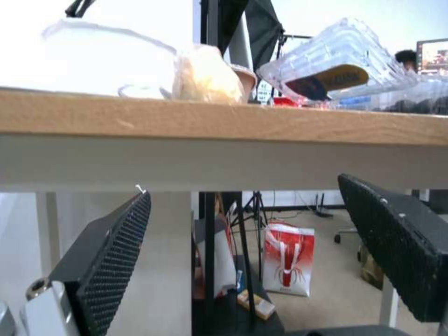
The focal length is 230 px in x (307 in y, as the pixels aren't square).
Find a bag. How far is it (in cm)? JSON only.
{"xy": [288, 253], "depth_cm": 134.6}
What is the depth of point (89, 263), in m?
0.069
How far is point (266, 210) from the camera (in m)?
3.059
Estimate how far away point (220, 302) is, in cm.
114.3
